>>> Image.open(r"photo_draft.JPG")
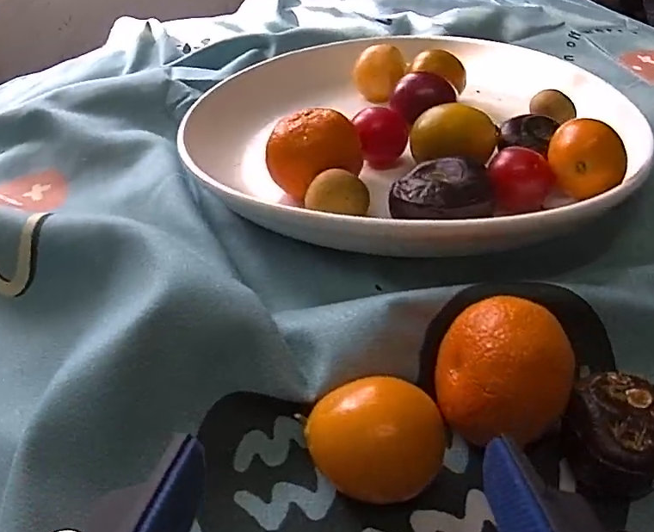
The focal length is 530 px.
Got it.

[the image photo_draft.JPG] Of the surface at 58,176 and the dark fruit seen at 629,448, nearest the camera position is the dark fruit seen at 629,448.
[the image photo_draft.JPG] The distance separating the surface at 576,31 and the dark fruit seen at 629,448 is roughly 0.426 m.
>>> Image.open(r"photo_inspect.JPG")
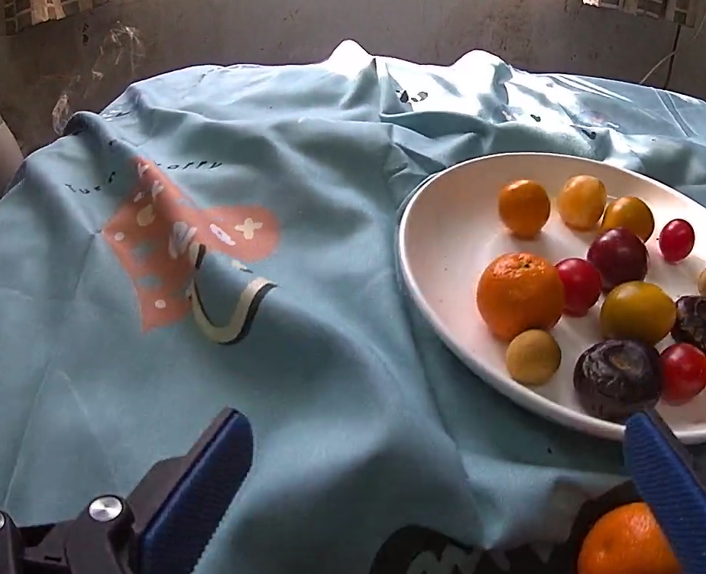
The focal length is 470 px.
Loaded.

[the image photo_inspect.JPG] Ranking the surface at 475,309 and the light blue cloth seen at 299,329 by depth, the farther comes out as the surface at 475,309.
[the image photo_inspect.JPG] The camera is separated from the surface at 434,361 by 0.228 m.
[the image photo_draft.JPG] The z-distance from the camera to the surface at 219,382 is 0.165 m.
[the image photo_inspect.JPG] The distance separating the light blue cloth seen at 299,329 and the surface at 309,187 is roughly 0.128 m.
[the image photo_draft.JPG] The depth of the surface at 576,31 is 0.417 m.
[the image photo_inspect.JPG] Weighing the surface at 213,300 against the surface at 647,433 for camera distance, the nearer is the surface at 647,433.
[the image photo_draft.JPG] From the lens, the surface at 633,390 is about 0.137 m away.
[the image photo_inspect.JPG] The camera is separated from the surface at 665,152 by 0.362 m.
